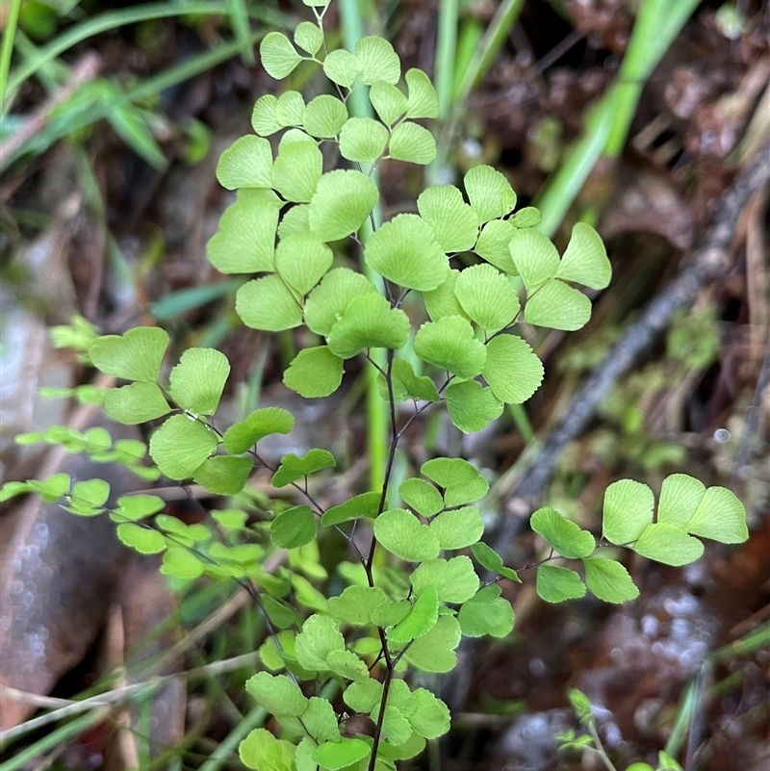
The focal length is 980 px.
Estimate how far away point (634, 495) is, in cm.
15.8
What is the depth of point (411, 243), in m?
0.15
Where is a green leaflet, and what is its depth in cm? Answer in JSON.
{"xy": [407, 253], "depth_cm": 14.6}
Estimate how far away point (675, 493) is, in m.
0.16
